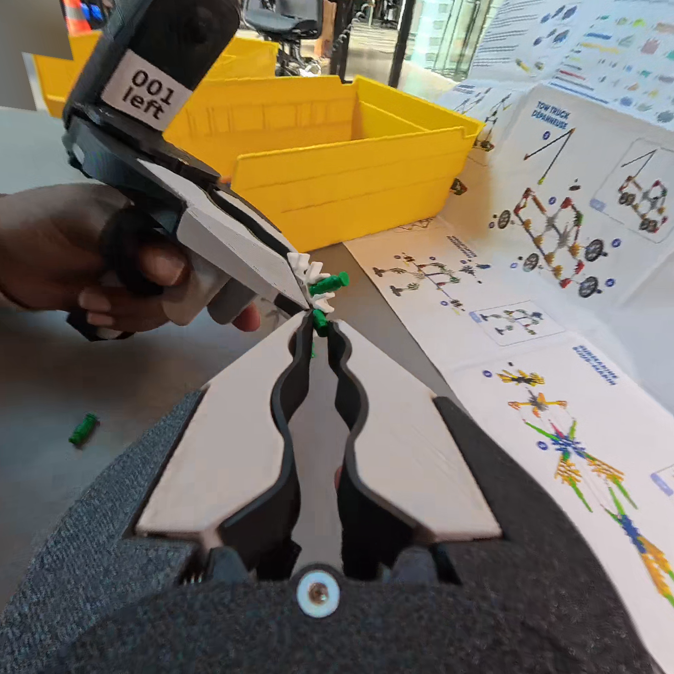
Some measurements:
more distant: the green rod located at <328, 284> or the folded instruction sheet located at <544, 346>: The folded instruction sheet.
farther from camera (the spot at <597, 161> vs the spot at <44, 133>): The spot at <44, 133>.
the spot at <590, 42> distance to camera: 335 mm.
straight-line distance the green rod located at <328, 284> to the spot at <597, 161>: 304 mm.
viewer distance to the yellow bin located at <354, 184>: 346 mm.
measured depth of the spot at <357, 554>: 177 mm.
